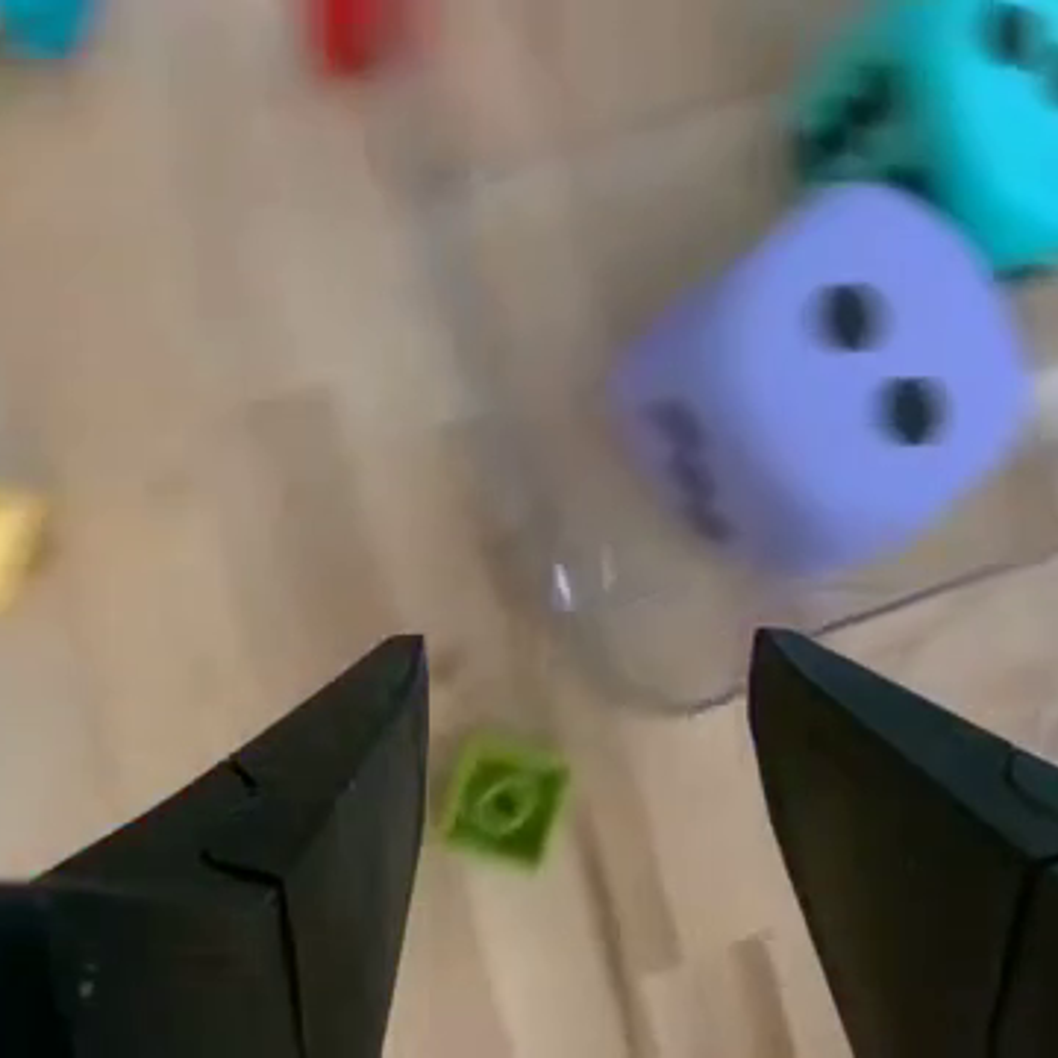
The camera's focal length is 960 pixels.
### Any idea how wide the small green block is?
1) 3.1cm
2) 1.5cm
1)

